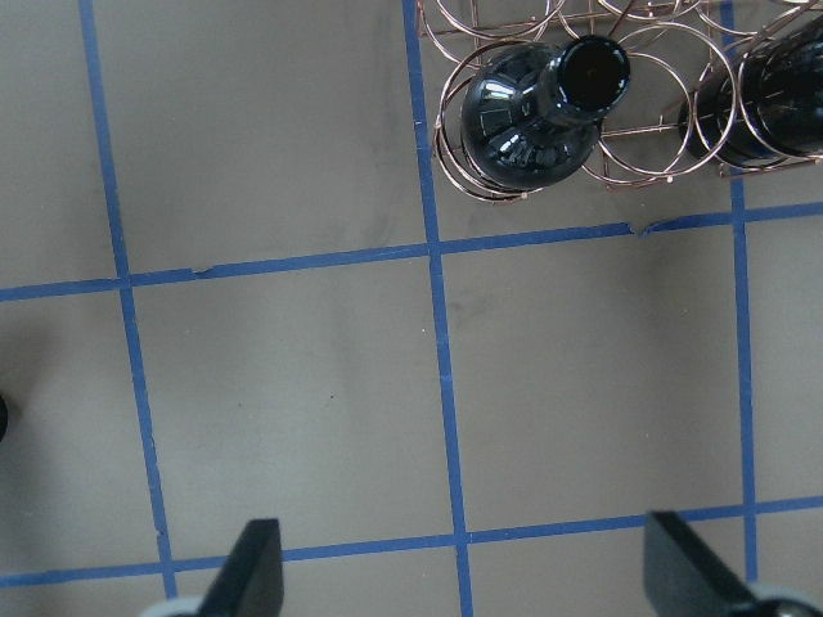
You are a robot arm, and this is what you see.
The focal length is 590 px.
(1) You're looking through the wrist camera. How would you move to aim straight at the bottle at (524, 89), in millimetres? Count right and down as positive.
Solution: (38, -149)
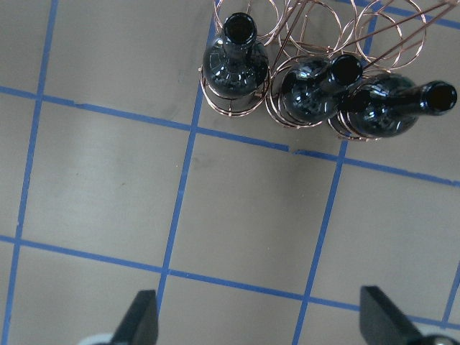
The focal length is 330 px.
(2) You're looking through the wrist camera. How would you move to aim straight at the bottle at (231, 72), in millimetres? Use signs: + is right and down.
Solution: (-13, -143)
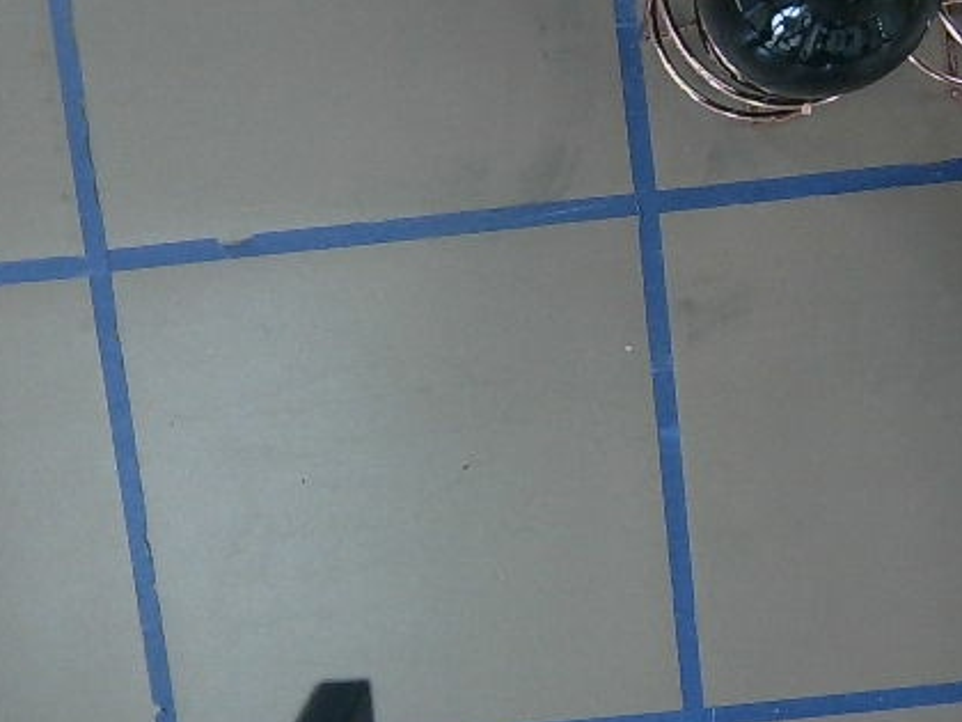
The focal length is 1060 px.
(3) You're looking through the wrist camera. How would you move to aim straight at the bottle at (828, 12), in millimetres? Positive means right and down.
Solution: (47, -126)
